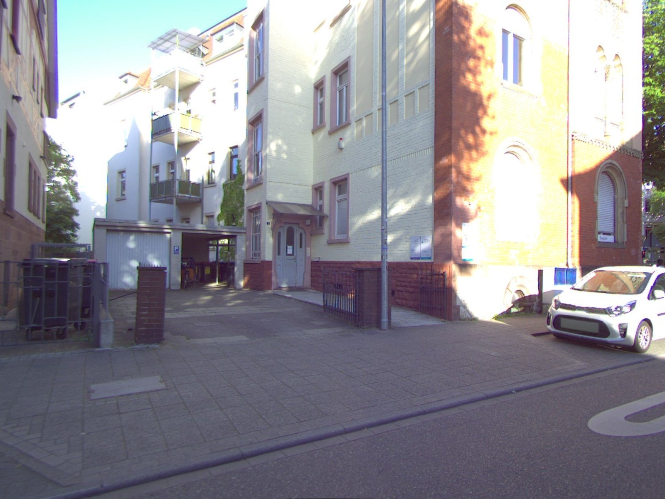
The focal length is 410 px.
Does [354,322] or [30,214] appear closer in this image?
[354,322]

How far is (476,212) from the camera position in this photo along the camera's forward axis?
421 inches

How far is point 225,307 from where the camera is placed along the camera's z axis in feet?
33.5

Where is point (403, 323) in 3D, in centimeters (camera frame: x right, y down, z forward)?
(154, 154, 890)

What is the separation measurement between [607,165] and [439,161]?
760cm

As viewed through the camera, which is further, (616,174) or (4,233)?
(616,174)

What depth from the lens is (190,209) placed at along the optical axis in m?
27.5

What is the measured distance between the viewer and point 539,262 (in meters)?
12.0

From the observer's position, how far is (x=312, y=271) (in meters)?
16.2

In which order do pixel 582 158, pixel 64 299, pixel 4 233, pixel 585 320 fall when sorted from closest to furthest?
pixel 64 299 < pixel 585 320 < pixel 4 233 < pixel 582 158

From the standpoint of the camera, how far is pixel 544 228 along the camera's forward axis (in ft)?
40.2

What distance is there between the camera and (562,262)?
12.6 m

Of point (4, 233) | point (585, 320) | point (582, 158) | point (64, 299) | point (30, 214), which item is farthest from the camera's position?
point (30, 214)

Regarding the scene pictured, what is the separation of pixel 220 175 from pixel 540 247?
1942cm

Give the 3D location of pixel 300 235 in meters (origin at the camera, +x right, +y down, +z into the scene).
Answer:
(-1.30, -0.52, 16.63)

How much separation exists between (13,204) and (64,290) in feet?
20.9

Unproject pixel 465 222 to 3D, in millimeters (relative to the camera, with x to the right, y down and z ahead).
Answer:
(3373, -652, 10407)

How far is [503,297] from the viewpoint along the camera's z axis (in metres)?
11.1

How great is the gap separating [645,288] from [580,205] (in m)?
6.08

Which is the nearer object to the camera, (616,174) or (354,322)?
(354,322)

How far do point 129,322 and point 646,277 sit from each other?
9974 mm

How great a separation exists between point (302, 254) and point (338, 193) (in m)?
3.07

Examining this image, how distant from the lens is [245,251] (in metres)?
17.2
